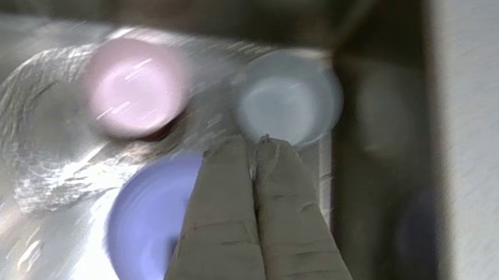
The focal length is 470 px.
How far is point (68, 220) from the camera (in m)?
0.549
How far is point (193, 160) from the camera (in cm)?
56.4
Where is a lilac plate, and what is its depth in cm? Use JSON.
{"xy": [147, 212], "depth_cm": 54.7}
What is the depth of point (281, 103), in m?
0.599
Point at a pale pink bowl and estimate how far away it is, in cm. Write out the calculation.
Position in the image: (131, 79)
Endpoints: (133, 39), (133, 137)
Span in pixels = 137 - 39 = 98 px
True span ≈ 12.1 cm
Distance = focal length * true span / span in pixels = 470 * 12.1 / 98 = 58.0 cm
